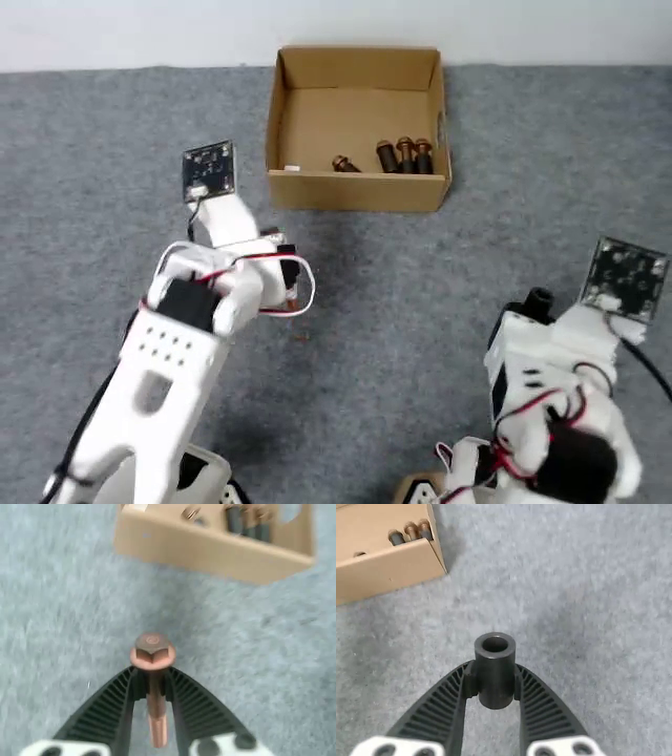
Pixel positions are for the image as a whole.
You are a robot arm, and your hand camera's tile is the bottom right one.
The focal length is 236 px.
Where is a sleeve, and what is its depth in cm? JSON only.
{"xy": [494, 668], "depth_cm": 11.3}
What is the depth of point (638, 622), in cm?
28.9
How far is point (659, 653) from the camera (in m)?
0.274
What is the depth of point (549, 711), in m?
0.093
